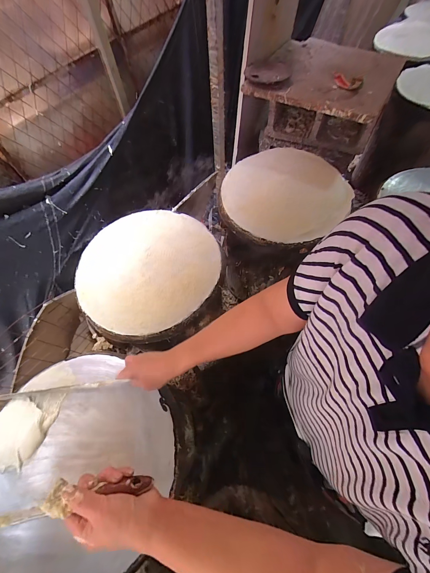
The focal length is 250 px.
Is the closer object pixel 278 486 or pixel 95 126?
pixel 278 486

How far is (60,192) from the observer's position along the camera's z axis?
1088 mm

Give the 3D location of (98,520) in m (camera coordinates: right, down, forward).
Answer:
(-0.133, 0.269, 0.290)

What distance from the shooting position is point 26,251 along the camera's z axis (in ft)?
3.539

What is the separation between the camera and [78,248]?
126.0 centimetres

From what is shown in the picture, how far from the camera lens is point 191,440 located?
0.691 metres

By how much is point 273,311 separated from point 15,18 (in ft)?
4.246

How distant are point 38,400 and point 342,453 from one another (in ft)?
1.826

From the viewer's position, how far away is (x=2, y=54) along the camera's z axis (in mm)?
872

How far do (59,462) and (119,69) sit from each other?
1.495 m

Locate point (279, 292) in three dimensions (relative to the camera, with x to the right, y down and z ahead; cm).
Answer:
(10.1, 0.9, 39.9)

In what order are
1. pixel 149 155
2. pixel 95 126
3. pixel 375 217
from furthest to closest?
pixel 149 155
pixel 95 126
pixel 375 217

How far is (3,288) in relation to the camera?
1.072 metres

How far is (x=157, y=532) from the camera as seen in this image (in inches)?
11.55

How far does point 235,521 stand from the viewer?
0.315 m

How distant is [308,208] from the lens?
0.711 m

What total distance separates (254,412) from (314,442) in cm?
92.9

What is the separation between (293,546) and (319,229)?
2.030ft

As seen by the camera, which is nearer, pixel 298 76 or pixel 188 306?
pixel 188 306

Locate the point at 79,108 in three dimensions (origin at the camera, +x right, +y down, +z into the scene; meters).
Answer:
(-0.612, -0.804, 1.139)

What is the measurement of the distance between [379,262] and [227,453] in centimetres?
124.6

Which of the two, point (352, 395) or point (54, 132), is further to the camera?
point (54, 132)

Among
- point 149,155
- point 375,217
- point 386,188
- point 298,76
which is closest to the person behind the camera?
point 375,217
